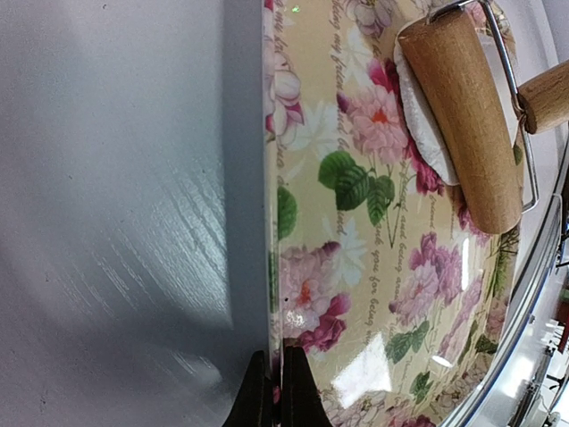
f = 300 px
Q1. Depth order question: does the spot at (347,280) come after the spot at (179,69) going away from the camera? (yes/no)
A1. Yes

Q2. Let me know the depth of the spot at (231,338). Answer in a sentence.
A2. Seen from the camera, the spot at (231,338) lies at a depth of 91 mm.

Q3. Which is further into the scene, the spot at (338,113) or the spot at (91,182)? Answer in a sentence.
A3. Between the spot at (91,182) and the spot at (338,113), the one that lies farther from the camera is the spot at (338,113).

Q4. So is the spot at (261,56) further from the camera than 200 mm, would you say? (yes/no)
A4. No

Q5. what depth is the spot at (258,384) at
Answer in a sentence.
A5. The distance between the lens and the spot at (258,384) is 72 mm.

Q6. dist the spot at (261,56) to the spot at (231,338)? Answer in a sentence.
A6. The distance of the spot at (261,56) from the spot at (231,338) is about 88 mm.

